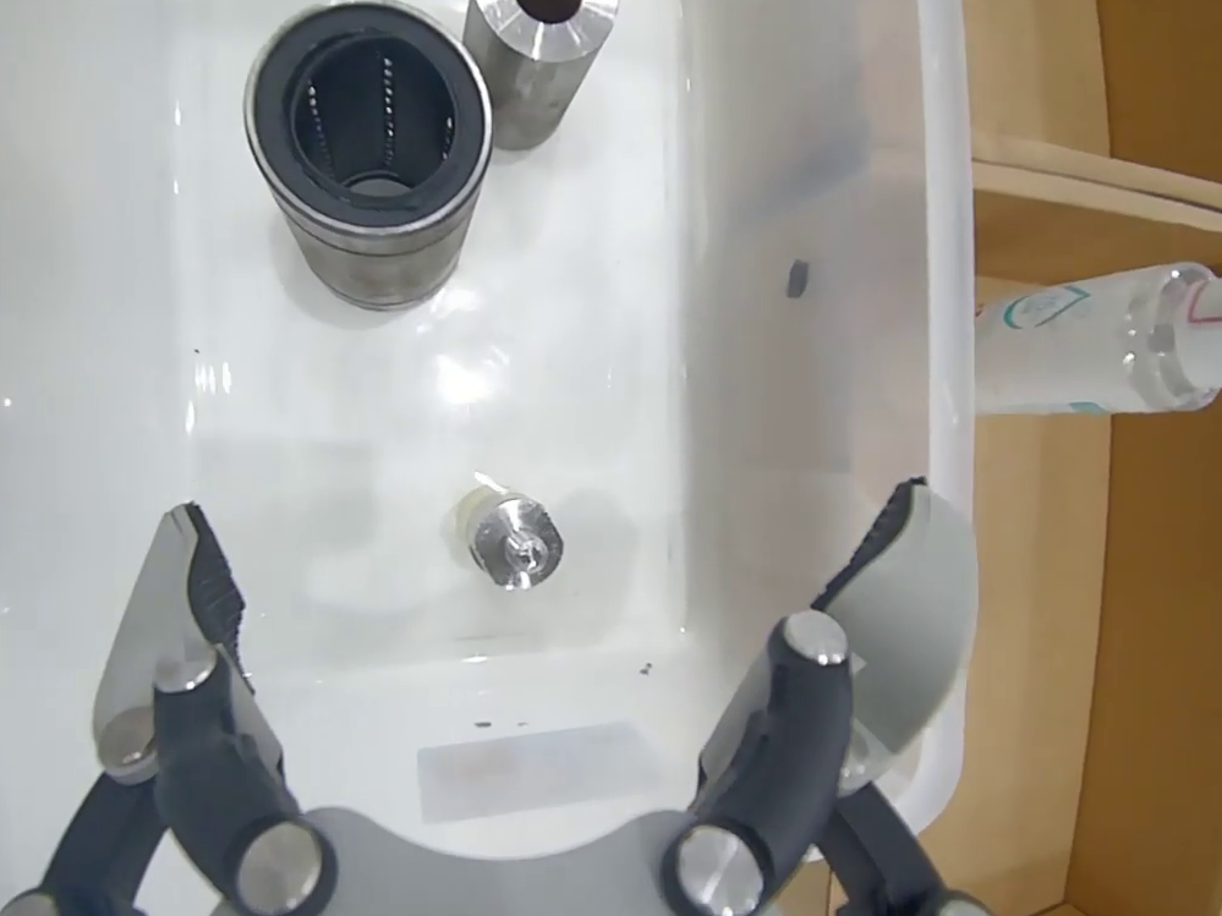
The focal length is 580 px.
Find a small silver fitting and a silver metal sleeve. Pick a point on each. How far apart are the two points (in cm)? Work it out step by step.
Small silver fitting: pixel (509, 541), depth: about 15.9 cm
Silver metal sleeve: pixel (536, 31), depth: about 14.3 cm
Offset across the image: about 13.1 cm
Depth offset = 15.9 - 14.3 = 1.6 cm
Distance = sqrt(offset across the image^2 + depth offset^2) = sqrt(13.1^2 + 1.6^2) = 13.2 cm
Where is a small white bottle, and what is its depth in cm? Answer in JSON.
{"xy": [1130, 334], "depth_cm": 13.7}
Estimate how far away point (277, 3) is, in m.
0.18
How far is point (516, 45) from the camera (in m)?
0.14
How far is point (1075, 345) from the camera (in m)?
0.15
